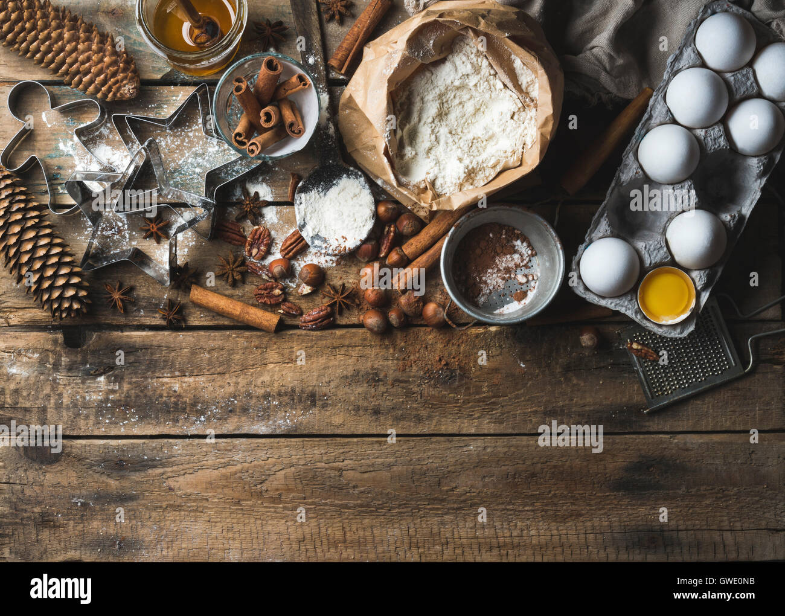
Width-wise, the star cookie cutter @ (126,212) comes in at 94mm.
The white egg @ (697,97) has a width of 42mm.
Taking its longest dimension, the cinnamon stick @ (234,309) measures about 70mm.
